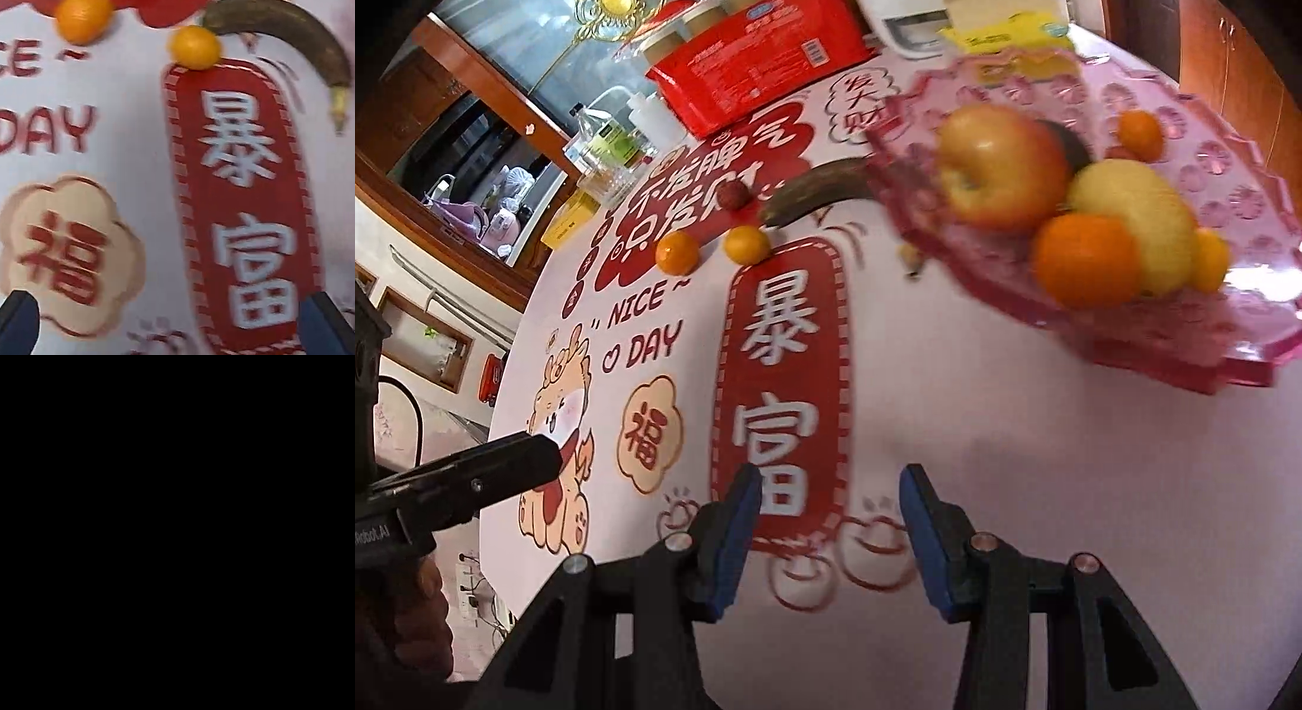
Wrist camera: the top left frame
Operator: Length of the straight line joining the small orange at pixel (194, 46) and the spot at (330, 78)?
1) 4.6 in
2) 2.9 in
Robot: 1)
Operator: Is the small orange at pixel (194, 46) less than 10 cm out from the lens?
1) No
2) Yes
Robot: 1)
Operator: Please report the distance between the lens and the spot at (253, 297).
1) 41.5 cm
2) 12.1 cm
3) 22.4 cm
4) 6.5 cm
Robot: 3)
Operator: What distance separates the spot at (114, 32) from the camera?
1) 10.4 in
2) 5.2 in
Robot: 1)
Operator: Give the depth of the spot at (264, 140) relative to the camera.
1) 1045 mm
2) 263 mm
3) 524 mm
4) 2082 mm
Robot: 2)
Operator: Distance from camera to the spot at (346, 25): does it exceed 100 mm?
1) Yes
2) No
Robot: 1)
